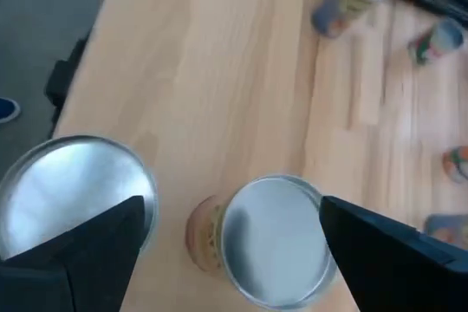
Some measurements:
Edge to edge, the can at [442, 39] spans 53 mm.
